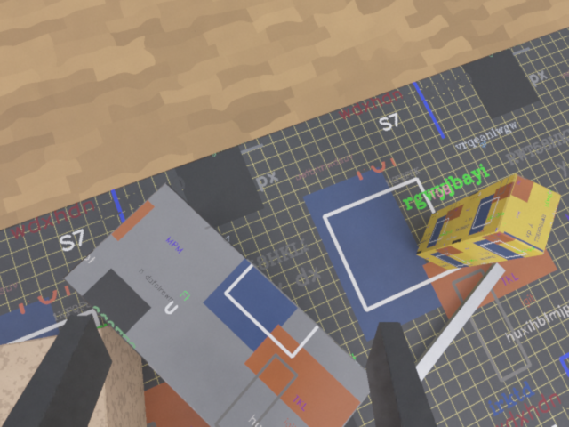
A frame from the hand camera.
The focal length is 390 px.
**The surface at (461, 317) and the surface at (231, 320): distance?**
about 7.9 inches

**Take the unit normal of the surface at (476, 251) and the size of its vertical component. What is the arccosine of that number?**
about 90°

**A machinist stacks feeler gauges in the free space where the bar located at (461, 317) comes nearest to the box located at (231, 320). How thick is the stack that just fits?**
about 2.0 inches

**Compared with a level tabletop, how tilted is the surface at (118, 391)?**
about 90°

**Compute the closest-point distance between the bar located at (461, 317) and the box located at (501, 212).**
about 1.0 inches

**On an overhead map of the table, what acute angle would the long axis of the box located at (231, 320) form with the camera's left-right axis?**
about 42°

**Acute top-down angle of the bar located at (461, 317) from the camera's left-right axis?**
about 47°

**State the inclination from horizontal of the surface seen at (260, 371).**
about 0°

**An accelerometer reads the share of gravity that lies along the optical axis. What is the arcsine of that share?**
about 76°

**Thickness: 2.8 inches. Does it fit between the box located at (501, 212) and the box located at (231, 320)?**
yes

